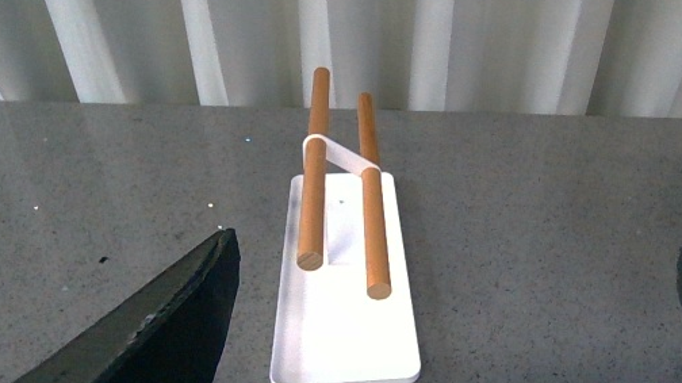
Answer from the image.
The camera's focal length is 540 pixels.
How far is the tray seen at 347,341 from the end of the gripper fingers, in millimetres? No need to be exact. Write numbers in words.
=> Three hundred forty-five millimetres.
